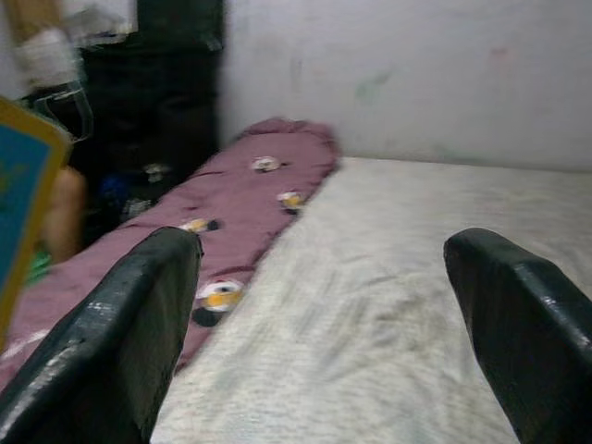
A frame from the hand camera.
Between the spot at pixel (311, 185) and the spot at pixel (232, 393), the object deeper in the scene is the spot at pixel (311, 185).
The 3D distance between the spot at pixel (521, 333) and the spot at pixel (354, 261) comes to 0.806m.
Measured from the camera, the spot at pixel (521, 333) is 0.070m away.
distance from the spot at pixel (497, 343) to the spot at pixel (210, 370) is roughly 0.608m
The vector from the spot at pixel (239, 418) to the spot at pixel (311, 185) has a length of 0.810m.
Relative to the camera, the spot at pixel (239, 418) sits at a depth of 0.537m.
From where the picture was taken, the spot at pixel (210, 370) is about 0.616m away.
